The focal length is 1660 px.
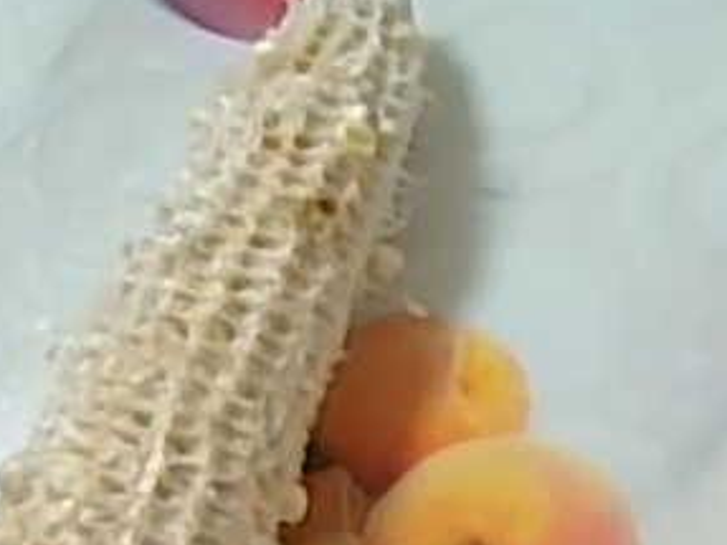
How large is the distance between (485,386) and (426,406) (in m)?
0.012

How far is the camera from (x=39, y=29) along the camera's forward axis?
389mm

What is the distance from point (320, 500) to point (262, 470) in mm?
29

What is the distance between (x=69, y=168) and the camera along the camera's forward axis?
0.366m

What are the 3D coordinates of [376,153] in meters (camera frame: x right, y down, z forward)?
(0.003, -0.023, 0.315)

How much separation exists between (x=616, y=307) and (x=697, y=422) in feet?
0.098

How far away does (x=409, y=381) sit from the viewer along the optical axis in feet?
1.053

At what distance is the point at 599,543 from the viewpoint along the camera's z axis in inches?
11.77

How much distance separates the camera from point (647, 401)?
31.4cm

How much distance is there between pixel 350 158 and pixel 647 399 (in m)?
0.073

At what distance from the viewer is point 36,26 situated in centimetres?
38.9

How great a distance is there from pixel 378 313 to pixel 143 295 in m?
0.049

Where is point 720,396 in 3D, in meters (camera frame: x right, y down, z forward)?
(0.068, 0.024, 0.312)

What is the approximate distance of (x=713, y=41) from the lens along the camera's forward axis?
36.2cm

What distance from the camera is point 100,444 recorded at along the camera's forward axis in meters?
0.278

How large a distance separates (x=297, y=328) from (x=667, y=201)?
0.090 m

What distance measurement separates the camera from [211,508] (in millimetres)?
275

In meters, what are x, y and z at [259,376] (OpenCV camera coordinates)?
(-0.018, 0.018, 0.288)
